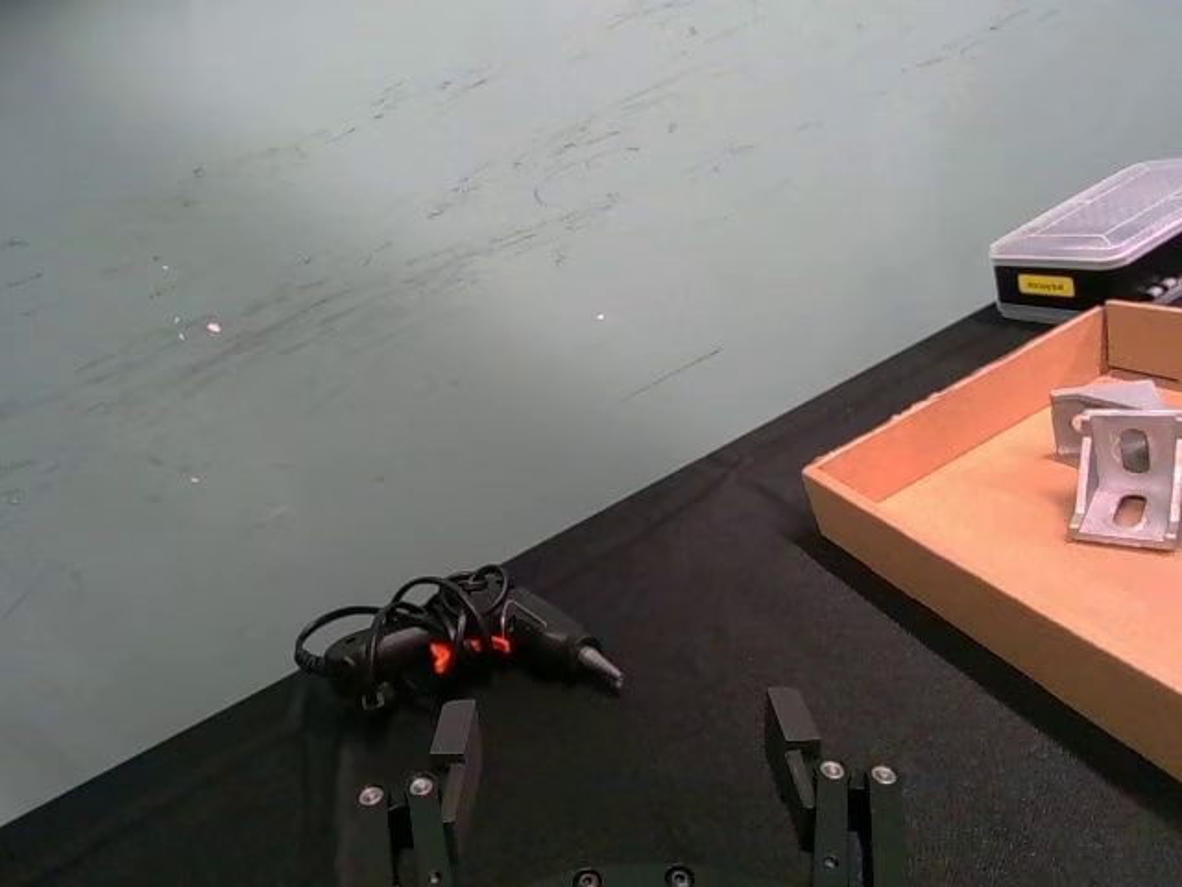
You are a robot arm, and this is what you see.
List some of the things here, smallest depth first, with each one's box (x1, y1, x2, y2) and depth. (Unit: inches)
- silver metal bracket: [1069, 410, 1182, 549]; 11.7 in
- silver metal bracket: [1051, 379, 1165, 460]; 13.1 in
- brown cardboard box: [803, 303, 1182, 780]; 13.6 in
- black plastic storage box: [990, 159, 1182, 323]; 16.8 in

